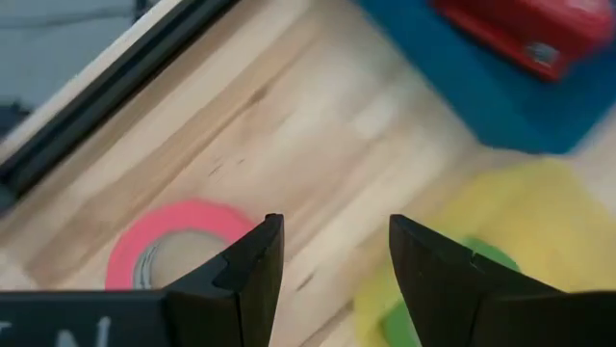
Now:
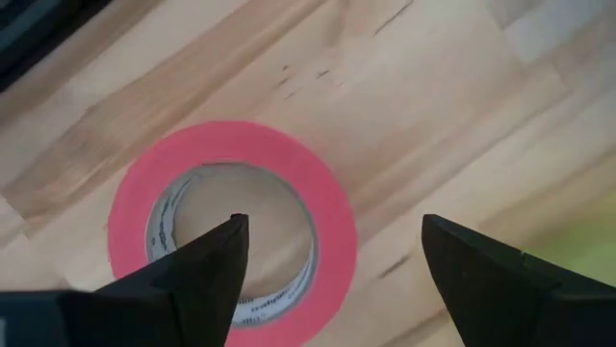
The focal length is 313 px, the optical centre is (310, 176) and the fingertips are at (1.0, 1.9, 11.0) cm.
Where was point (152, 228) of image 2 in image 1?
[136, 279]
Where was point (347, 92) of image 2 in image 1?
[258, 171]
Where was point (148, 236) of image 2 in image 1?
[133, 285]
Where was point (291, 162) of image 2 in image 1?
[223, 224]
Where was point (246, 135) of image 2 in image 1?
[192, 211]
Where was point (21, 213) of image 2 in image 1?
[36, 281]
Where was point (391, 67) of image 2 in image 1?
[284, 153]
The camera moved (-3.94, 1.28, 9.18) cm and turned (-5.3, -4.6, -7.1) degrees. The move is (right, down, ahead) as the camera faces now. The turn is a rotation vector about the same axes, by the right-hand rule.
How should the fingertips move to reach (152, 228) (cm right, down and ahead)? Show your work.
Same point in image 1: (136, 279)
Lens distortion: small, but the point shifts too little to triangulate reliably
Estimated depth ≈ 14.9 cm
Right of the camera = (x - centre x) × depth / focal length = (152 - 310) × 14.9 / 313 = -7.5 cm
Down from the camera = (y - centre y) × depth / focal length = (228 - 176) × 14.9 / 313 = 2.5 cm
Offset = (right, down, depth) - fingertips = (-7.5, 2.5, 14.9) - (1.0, 1.9, 11.0) = (-8.5, 0.6, 3.9) cm
Is that point where the fingertips would close? no
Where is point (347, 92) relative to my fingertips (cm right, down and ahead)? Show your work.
Same point in image 1: (258, 171)
Lens distortion: small
With the camera's turn undone = (258, 171) rotated by (5.3, 4.6, 7.1) degrees = (286, 137)
Parallax in x = 286 - 347 = -61 px
Pixels from centre = 286 - 310 = -24 px
Depth = (focal length × move right - pixels from centre × move ahead) / parallax = (313 × (-3.94) - (-24) × 9.18) / (-61) = (-1233.22 - (-220.32)) / (-61) = -1012.9 / (-61) = 16.6 cm
Right of the camera = (x - centre x) × depth / focal length = (347 - 310) × 16.6 / 313 = 2.0 cm
Down from the camera = (y - centre y) × depth / focal length = (92 - 176) × 16.6 / 313 = -4.5 cm
Offset = (right, down, depth) - fingertips = (2.0, -4.5, 16.6) - (1.0, 1.9, 11.0) = (1.0, -6.4, 5.6) cm
Is that point where the fingertips would close? no
